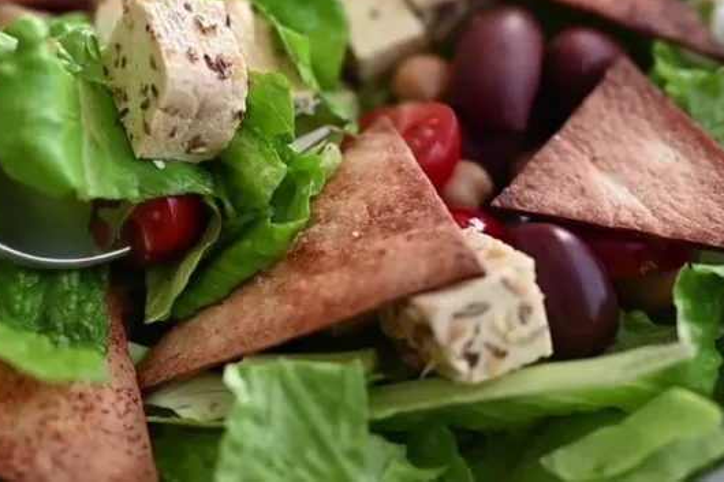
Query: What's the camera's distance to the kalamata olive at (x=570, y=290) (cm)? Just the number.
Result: 28.2
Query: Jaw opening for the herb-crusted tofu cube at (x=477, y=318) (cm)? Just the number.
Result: 2.1
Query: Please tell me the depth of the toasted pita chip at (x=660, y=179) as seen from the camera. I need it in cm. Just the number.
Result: 30.2
